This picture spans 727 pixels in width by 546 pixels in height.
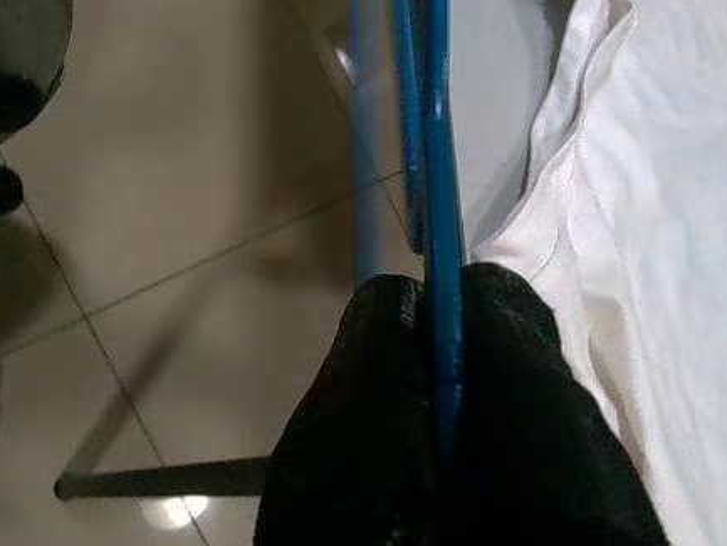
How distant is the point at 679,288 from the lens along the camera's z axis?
0.305m

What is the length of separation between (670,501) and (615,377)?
0.153 feet

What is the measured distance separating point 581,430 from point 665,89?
0.337 metres

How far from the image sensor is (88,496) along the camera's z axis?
79.5 centimetres

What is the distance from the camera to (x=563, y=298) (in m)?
0.239

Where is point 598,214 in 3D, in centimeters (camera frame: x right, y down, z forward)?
(9.4, -2.4, 27.0)

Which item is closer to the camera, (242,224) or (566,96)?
(566,96)

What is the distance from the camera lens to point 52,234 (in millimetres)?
864

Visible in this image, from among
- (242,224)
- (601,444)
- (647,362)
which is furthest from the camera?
(242,224)

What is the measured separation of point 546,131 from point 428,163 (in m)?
0.195

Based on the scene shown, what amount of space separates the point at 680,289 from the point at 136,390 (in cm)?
72.7

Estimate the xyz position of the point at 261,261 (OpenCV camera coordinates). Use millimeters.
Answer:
(-153, -19, 1023)

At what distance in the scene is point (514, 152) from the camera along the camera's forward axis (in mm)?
258

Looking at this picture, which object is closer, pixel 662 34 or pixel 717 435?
pixel 717 435

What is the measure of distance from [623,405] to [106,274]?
30.41 inches

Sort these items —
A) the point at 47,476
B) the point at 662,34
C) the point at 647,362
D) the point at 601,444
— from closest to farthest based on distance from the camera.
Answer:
the point at 601,444 → the point at 647,362 → the point at 662,34 → the point at 47,476

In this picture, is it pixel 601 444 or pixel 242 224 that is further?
pixel 242 224

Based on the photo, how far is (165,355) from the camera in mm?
906

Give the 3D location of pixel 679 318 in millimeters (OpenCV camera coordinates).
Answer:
(138, 20, 298)

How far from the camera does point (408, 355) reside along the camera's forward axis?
0.244 ft

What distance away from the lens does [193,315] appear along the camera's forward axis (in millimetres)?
942

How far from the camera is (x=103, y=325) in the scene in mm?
873

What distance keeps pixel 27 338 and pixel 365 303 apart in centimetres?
84.0
